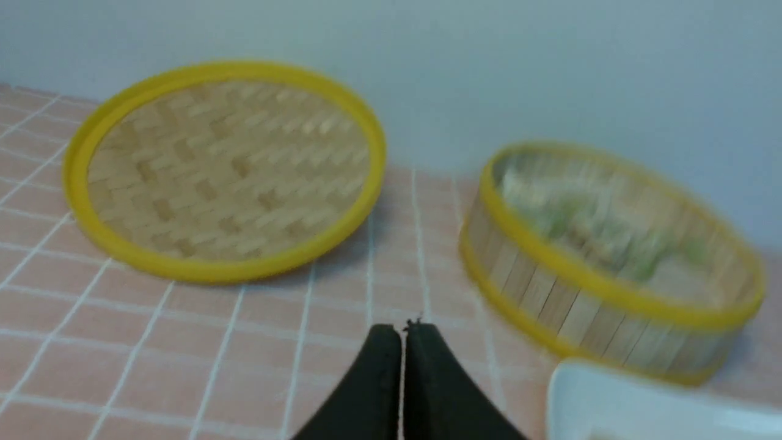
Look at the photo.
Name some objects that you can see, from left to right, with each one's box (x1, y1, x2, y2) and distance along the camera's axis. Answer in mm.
- round woven basket: [64, 62, 385, 283], 484 mm
- round woven basket: [460, 141, 764, 385], 418 mm
- white plastic container: [546, 361, 782, 440], 386 mm

